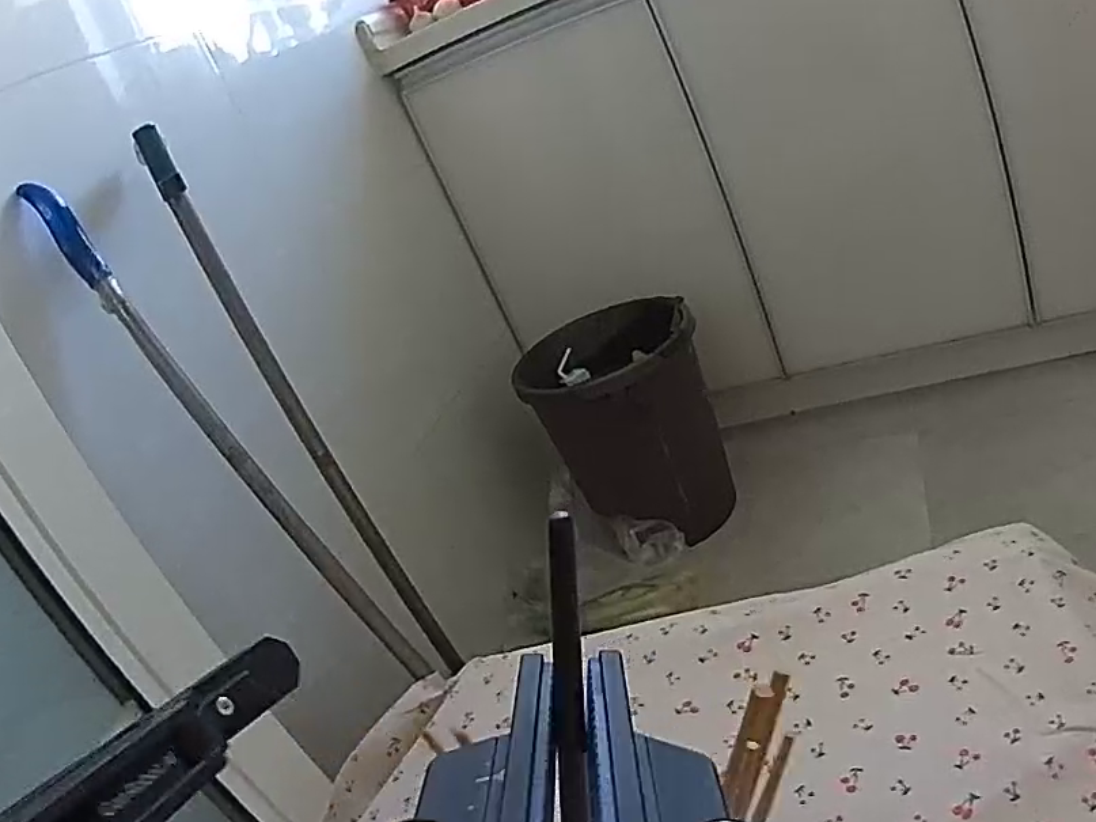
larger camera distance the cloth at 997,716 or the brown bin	the brown bin
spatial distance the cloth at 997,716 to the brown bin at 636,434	66.8 centimetres
